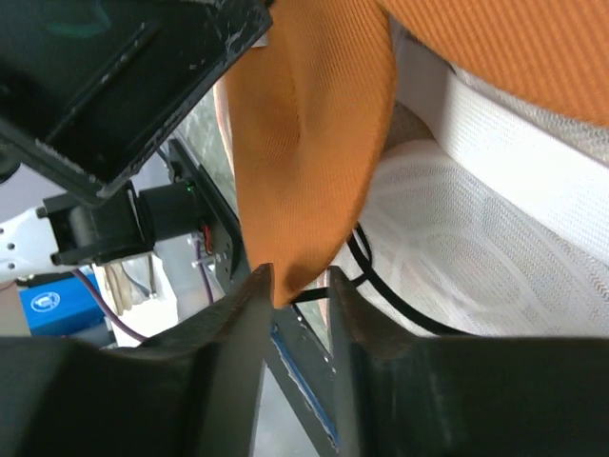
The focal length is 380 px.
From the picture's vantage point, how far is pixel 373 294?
7.88 inches

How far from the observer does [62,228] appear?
1.145ft

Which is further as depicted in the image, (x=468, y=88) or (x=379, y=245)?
(x=379, y=245)

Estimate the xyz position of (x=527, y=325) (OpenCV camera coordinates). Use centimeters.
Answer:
(7.9, 3.6, 13.6)

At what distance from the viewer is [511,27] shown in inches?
3.40

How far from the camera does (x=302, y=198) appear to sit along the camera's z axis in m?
0.156

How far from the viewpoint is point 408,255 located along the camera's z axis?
17.8cm

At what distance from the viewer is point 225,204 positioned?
0.394 meters

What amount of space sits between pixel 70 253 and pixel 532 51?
1.271 ft

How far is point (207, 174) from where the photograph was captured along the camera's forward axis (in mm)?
418

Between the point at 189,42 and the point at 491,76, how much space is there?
0.299ft

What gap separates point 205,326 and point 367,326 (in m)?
0.037

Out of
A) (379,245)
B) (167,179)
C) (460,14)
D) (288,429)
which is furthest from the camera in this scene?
(167,179)

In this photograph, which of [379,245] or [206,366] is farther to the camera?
[379,245]

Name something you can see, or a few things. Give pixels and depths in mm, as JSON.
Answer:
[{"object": "bra", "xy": [314, 143], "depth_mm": 148}]

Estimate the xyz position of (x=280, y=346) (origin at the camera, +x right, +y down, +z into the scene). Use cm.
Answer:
(-3.0, 11.4, 35.7)

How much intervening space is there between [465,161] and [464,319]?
7.2 cm

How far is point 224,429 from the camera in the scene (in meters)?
0.080
